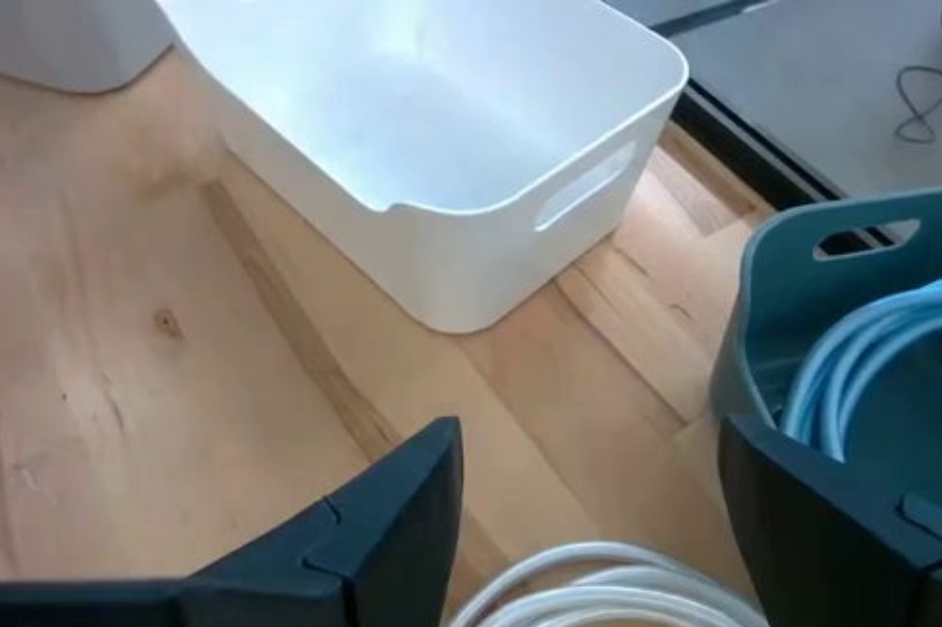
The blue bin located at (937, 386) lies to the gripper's right.
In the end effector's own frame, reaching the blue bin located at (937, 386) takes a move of 0.156 m right, 0.055 m down and 0.148 m forward.
